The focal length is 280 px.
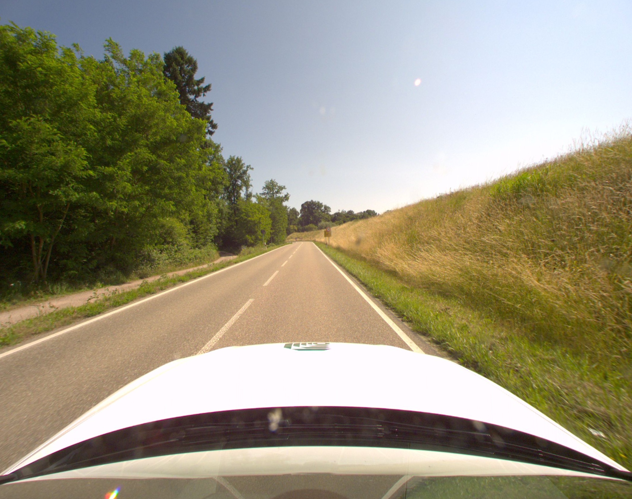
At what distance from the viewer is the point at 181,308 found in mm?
6173

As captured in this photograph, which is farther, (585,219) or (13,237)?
(13,237)

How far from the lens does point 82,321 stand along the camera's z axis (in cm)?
529

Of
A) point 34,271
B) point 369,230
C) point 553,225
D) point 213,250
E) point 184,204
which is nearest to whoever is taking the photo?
point 553,225

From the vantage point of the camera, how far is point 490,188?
1407 centimetres

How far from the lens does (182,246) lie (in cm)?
2618

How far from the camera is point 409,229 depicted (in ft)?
60.9

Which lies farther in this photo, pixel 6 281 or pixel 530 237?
pixel 6 281

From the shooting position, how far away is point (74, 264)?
42.3 feet

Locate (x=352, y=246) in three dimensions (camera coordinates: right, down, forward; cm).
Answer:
(302, -32, 2403)

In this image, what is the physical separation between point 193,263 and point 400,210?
21.0 metres

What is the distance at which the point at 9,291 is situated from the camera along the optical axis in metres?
10.9

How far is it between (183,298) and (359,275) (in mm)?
5784

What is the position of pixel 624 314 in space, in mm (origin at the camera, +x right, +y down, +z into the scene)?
(4280, 880, 4159)

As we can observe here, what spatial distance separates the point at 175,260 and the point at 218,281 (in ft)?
52.0

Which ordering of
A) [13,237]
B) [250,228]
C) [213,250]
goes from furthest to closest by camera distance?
1. [250,228]
2. [213,250]
3. [13,237]

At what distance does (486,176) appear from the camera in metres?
15.6

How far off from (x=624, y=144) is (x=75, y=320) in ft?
48.6

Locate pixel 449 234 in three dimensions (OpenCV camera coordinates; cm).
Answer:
(517, -61, 1121)

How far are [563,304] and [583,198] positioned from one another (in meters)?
4.78

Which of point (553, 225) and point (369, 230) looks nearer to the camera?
point (553, 225)

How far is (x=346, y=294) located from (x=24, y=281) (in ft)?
52.3

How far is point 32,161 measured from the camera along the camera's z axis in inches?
391
